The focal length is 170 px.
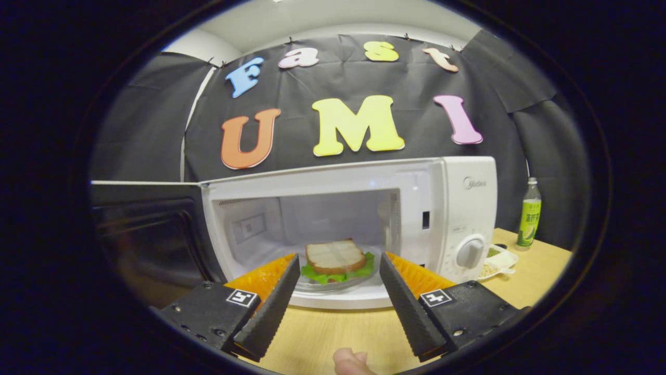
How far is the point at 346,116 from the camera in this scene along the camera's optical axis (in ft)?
1.99

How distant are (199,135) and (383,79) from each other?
3.378 feet

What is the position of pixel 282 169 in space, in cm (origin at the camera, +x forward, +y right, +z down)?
(63.0, -20.9, -9.8)

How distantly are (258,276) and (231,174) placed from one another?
28.06 inches

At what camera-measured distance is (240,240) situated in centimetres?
26.5

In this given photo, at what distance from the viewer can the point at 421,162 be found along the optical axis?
0.543 feet

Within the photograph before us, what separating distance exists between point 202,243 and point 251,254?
754 mm

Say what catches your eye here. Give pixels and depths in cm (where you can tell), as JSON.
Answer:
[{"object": "small dish", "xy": [496, 260]}, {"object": "green bottle", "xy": [529, 214]}, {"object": "white microwave oven", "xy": [447, 208], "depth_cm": 14.4}]

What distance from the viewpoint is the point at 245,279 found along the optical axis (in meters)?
0.09

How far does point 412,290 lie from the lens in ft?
0.26

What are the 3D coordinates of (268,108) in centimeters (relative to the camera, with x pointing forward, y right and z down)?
(64.6, -31.3, -43.7)

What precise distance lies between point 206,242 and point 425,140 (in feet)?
4.03

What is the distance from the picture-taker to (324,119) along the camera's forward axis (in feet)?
2.03

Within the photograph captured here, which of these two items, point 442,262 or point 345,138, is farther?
point 345,138

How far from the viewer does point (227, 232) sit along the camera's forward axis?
9.26 inches

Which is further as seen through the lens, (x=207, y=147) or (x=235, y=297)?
(x=207, y=147)

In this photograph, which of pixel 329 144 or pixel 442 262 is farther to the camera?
pixel 329 144

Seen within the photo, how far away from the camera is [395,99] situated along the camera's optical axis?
0.58m
